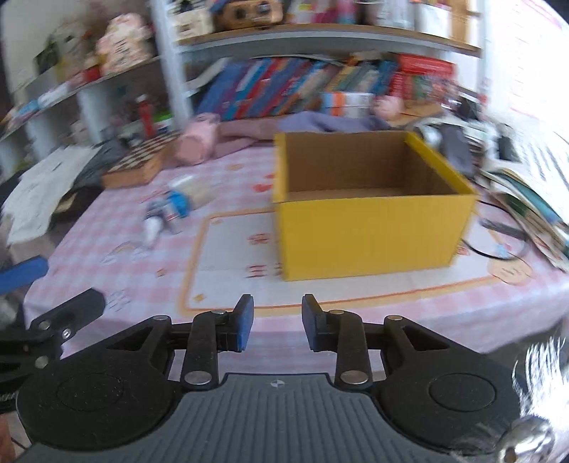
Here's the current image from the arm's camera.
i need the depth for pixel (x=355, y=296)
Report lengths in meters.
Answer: 0.306 m.
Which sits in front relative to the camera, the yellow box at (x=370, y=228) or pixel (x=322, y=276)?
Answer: The yellow box at (x=370, y=228) is the nearer one.
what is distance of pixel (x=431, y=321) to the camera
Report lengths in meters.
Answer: The depth is 0.269 m.
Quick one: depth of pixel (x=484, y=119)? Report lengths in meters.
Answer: Its depth is about 0.568 m.
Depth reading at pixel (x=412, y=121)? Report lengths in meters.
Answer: Its depth is about 0.612 m.
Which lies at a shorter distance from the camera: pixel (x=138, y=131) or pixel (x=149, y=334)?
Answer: Pixel (x=149, y=334) is nearer the lens.
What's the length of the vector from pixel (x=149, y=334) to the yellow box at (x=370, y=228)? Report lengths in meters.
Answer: It's about 0.249 m.
